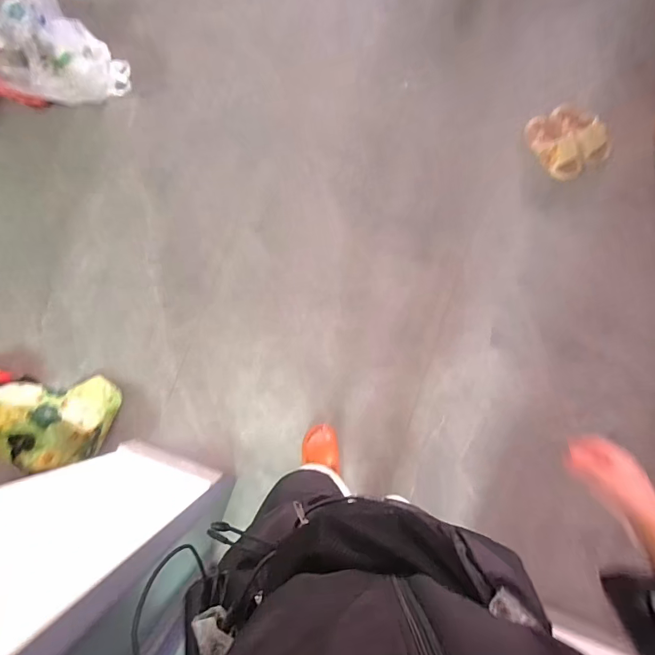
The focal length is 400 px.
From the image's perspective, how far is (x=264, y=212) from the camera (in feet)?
4.295

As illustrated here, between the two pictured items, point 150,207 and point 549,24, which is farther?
point 549,24

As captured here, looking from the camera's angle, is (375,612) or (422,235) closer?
(375,612)

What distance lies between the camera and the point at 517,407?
1274mm

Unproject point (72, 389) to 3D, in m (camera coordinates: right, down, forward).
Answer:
(-0.730, 0.179, 1.083)

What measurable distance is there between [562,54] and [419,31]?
0.477 m

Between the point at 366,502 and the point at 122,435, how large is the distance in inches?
40.73

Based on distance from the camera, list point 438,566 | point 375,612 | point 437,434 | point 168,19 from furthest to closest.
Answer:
1. point 168,19
2. point 437,434
3. point 438,566
4. point 375,612

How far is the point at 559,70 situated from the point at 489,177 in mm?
446

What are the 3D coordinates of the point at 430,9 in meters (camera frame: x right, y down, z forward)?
(0.351, -1.111, 1.487)

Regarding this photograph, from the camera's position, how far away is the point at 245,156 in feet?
4.387

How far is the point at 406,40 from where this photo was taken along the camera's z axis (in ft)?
4.750

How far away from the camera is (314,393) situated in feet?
4.151

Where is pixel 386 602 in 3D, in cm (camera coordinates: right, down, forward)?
(4.5, 21.7, 31.7)

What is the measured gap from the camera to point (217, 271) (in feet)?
4.274

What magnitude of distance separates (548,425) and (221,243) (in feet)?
3.795

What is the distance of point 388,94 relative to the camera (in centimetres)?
139.2

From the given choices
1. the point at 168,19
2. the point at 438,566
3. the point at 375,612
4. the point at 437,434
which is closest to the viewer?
the point at 375,612

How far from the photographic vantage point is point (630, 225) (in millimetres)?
1351

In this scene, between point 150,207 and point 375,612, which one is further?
point 150,207

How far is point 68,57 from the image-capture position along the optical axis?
130.7 cm

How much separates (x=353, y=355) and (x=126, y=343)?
0.735m

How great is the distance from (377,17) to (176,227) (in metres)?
1.018
